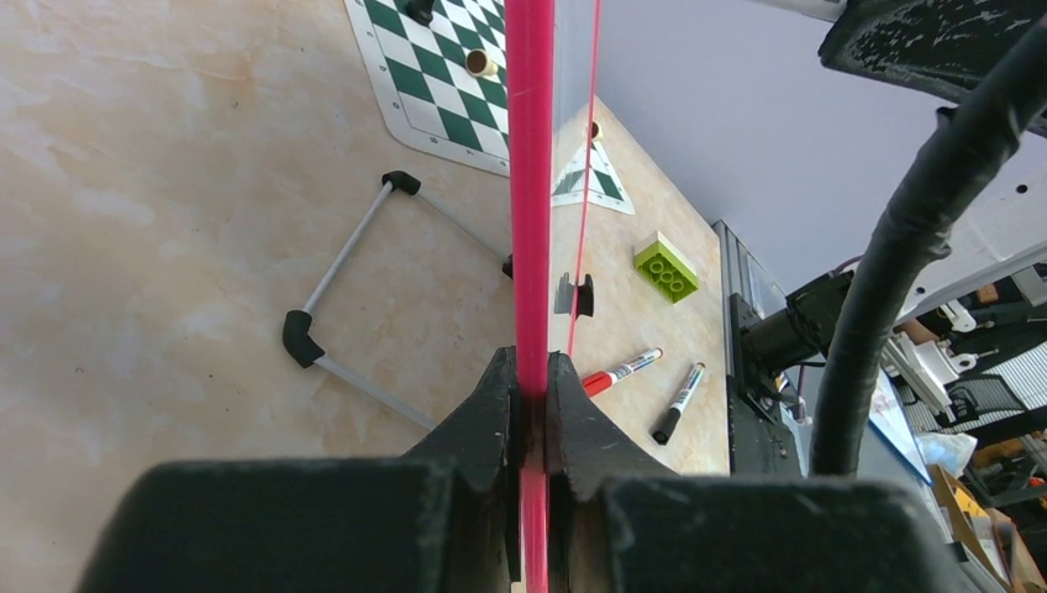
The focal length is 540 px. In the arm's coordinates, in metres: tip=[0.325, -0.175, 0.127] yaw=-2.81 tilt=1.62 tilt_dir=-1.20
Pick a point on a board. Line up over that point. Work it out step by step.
Board: at (445, 111)
Spot straight below the gripper: (349, 499)
Error right in the picture ≈ -0.001 m
Error up in the picture ≈ 0.316 m
Picture right, in the arm's axes = (cos(yaw), sin(yaw)) = (cos(-2.81), sin(-2.81)) = (-0.946, -0.326)
Picture up, in the arm's axes = (-sin(yaw), cos(yaw)) = (0.326, -0.946)
Move = error right × picture right + error up × picture up = -0.001 × (-0.946, -0.326) + 0.316 × (0.326, -0.946) = (0.104, -0.299) m
New position = tip + move = (0.325, -0.175) + (0.104, -0.299) = (0.429, -0.474) m
Length of the move = √(0.104² + (-0.299)²) = 0.317 m
Lined up before moving (within 0.02 m)? 0.317 ≥ 0.02, so no
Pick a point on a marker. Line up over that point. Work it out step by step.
Marker: at (688, 388)
Spot straight below the gripper: (349, 499)
Error right in the picture ≈ 0.273 m
Error up in the picture ≈ 0.175 m
Picture right, in the arm's axes = (cos(yaw), sin(yaw)) = (cos(-2.81), sin(-2.81)) = (-0.946, -0.326)
Picture up, in the arm's axes = (-sin(yaw), cos(yaw)) = (0.326, -0.946)
Move = error right × picture right + error up × picture up = 0.273 × (-0.946, -0.326) + 0.175 × (0.326, -0.946) = (-0.201, -0.255) m
New position = tip + move = (0.325, -0.175) + (-0.201, -0.255) = (0.124, -0.430) m
Length of the move = √((-0.201)² + (-0.255)²) = 0.325 m
Lined up before moving (within 0.02 m)? 0.325 ≥ 0.02, so no
